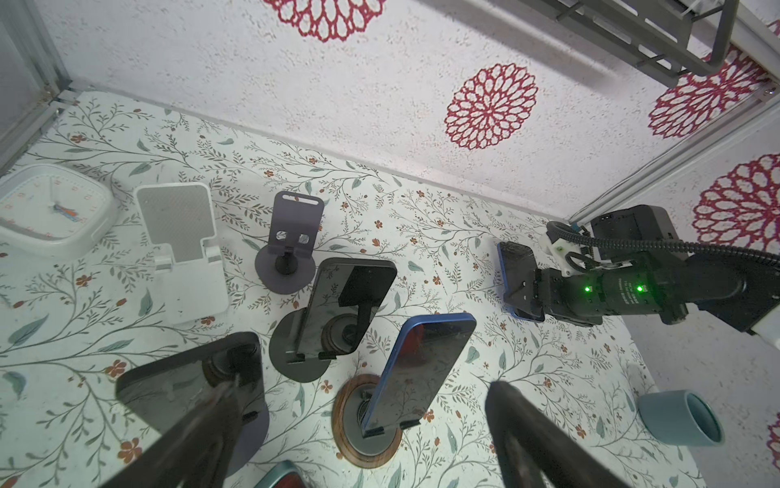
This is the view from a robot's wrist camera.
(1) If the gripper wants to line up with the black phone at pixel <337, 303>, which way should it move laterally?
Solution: left
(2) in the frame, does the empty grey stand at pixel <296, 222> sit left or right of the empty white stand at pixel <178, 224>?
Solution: right
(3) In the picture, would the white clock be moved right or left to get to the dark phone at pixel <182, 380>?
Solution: right
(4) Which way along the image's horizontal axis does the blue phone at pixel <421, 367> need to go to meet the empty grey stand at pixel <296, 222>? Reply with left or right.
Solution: left
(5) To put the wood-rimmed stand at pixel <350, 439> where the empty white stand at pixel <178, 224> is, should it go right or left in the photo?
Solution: left
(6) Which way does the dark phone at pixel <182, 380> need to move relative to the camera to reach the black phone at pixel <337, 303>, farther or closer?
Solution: farther
